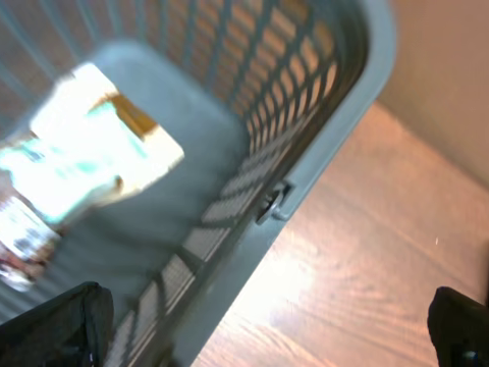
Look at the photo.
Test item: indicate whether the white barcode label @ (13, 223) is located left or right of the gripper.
Left.

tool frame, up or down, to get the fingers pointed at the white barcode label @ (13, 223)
Down.

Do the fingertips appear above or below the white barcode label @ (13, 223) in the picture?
Below.

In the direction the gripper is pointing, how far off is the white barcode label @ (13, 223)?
0.199 metres.

